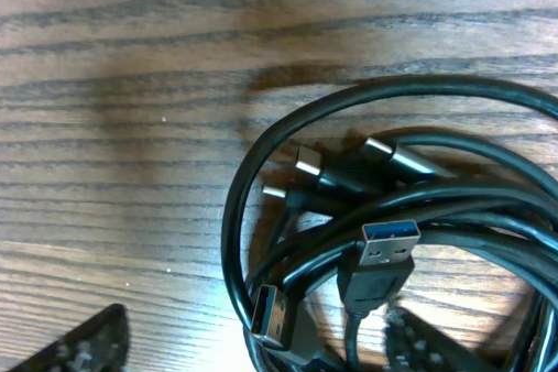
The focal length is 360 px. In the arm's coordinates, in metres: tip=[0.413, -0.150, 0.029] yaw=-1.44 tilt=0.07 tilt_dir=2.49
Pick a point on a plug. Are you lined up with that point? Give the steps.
Plug: at (376, 266)
Spot straight below the gripper: (256, 322)
Offset right in the picture ≈ 0.030 m
Offset up in the picture ≈ 0.018 m
Picture right, in the arm's axes = (cos(yaw), sin(yaw)) = (cos(-1.44), sin(-1.44)) = (0.130, -0.991)
Picture up, in the arm's axes = (-sin(yaw), cos(yaw)) = (0.991, 0.130)
Move = offset right · picture right + offset up · picture up = 0.030 · (0.130, -0.991) + 0.018 · (0.991, 0.130) = (0.022, -0.027) m
Target = tip + move = (0.413, -0.150) + (0.022, -0.027) = (0.435, -0.177) m
Distance to move = √(0.022² + (-0.027)²) = 0.035 m
Lined up (within 0.02 m)? 0.035 ≥ 0.02, so no
